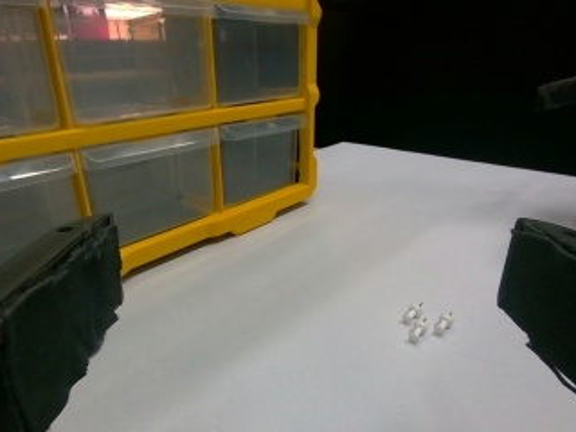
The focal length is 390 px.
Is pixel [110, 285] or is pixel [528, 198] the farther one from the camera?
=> Pixel [528, 198].
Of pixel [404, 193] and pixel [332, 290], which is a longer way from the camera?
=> Pixel [404, 193].
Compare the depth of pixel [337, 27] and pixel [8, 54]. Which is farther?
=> Pixel [337, 27].
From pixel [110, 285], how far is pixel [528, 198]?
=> 514 millimetres.
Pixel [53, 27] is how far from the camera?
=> 229 millimetres.
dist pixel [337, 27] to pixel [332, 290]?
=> 677 millimetres.
